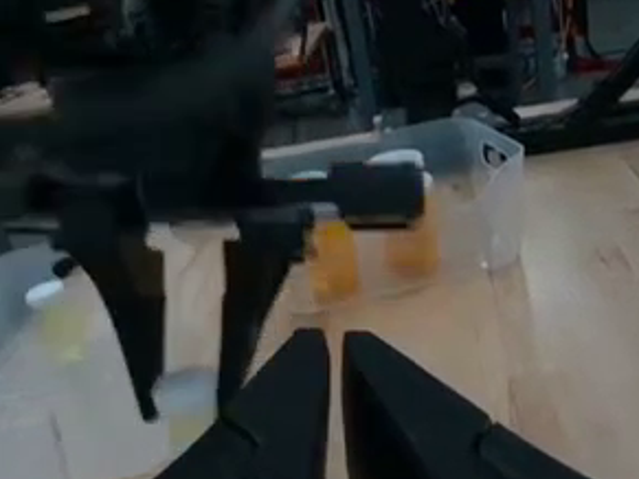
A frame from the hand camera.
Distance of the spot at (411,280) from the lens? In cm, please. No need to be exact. ~53 cm.
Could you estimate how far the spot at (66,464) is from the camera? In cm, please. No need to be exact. ~39 cm.
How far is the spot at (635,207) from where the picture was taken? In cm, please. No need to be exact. ~59 cm.
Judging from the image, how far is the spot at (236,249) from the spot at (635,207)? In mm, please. ~432 mm.
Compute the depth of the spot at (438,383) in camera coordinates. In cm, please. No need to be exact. ~9 cm.
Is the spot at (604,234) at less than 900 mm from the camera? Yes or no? Yes.
